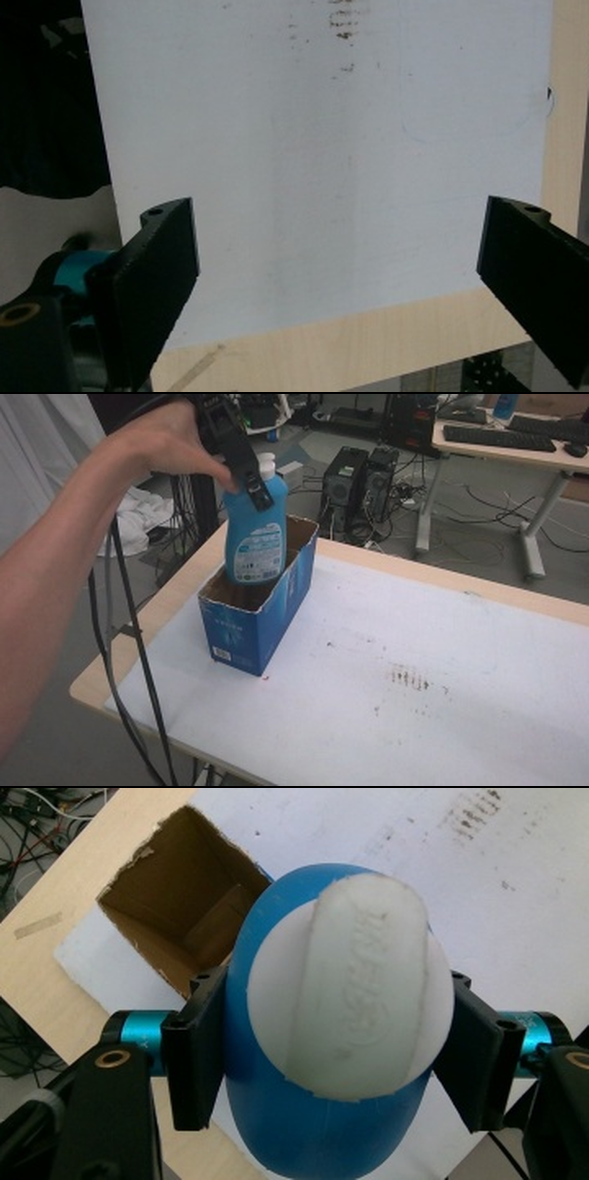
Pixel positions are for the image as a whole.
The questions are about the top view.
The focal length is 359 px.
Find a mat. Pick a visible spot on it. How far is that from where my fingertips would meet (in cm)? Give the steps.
Where the fingertips would meet: pixel (328, 221), depth ≈ 11.2 cm
Mat: pixel (321, 162), depth ≈ 38.0 cm
Ahead = object depth - fingertip depth = 38.0 - 11.2 = 26.8 cm
Right of the fingertips ≈ 1.4 cm
Down from the fingertips ≈ -4.3 cm
Distance = √(ahead² + right² + down²) = √(26.8² + 1.4² + (-4.3)²) = 27.2 cm
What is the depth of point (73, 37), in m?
0.779
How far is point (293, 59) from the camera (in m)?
0.355
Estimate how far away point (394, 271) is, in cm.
42.4
